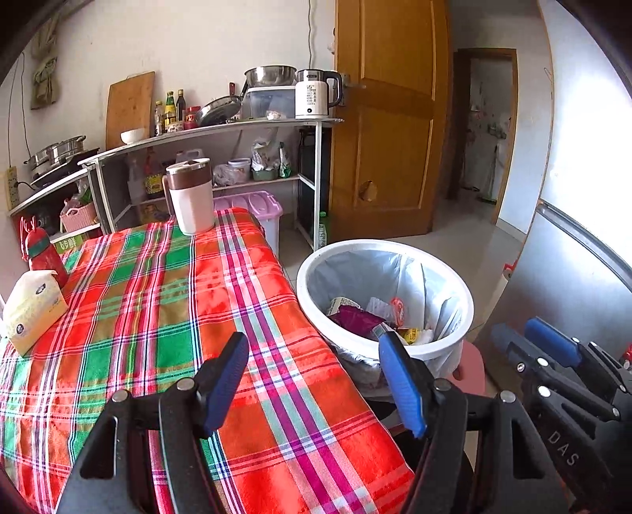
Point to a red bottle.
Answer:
(46, 254)

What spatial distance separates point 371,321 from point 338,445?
0.17 metres

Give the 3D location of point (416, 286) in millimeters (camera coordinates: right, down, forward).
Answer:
(176, 23, 384)

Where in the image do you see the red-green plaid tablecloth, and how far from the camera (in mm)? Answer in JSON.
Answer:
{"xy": [166, 301], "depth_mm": 269}

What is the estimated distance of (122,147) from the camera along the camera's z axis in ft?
2.11

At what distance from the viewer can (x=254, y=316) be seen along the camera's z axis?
26.1 cm

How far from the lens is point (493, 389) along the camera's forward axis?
62.5cm

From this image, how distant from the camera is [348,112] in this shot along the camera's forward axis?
1.01m

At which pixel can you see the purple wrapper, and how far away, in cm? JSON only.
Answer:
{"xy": [357, 319], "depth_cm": 29.1}

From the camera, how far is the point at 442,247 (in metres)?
1.48

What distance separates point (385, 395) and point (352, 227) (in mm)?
1220

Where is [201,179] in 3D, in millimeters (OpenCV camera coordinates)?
(-196, -164, 376)

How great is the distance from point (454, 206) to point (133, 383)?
2859mm

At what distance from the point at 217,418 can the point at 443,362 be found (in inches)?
10.52

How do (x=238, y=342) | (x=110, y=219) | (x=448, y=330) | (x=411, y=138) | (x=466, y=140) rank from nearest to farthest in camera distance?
(x=238, y=342) → (x=448, y=330) → (x=110, y=219) → (x=411, y=138) → (x=466, y=140)

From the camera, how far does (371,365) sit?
22.3cm

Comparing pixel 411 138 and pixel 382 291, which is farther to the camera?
pixel 411 138

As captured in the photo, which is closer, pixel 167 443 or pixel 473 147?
pixel 167 443

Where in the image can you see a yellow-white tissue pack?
(34, 310)

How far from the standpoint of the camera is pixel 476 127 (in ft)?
7.18

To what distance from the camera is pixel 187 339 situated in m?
0.23
